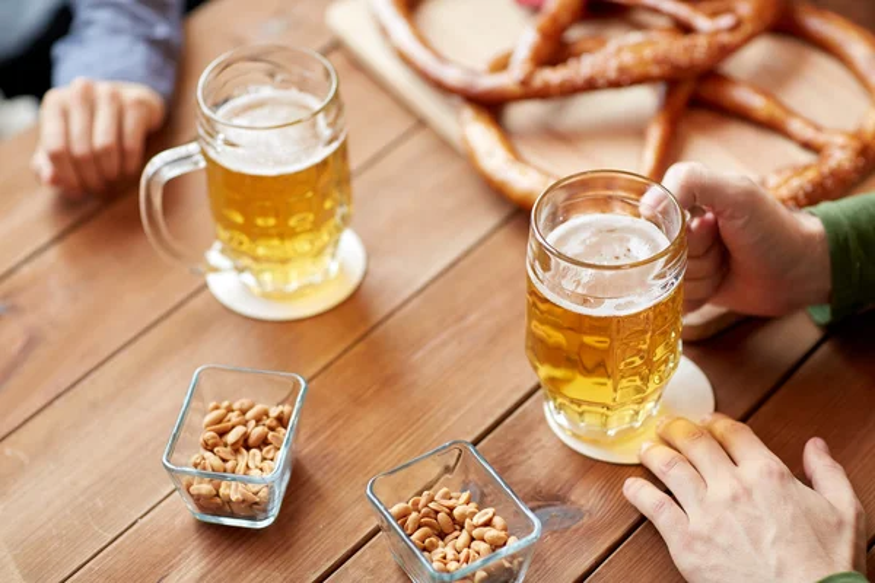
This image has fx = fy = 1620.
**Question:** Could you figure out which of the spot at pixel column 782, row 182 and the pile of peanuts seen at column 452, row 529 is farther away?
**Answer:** spot at pixel column 782, row 182

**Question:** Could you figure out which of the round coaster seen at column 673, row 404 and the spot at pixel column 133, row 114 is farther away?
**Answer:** spot at pixel column 133, row 114

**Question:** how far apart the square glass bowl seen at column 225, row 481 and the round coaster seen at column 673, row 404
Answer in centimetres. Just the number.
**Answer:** 25.5

